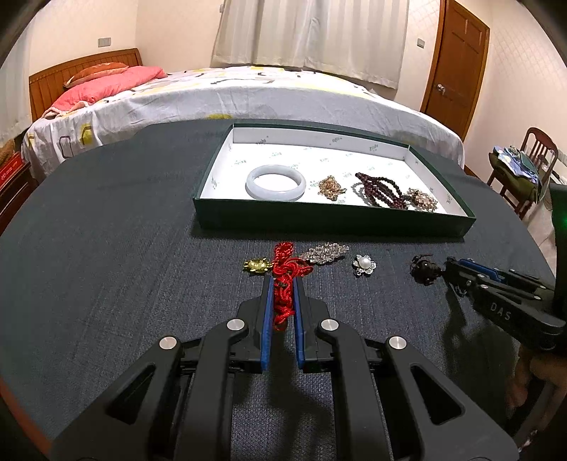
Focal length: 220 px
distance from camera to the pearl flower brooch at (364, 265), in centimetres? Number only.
17.5

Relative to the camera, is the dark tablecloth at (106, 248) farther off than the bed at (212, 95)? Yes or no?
No.

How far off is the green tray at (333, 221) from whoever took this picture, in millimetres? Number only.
192

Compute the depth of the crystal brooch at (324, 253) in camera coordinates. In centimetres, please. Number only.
17.9

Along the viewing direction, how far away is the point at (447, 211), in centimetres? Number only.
25.8

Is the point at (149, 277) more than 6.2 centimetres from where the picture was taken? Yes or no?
Yes.

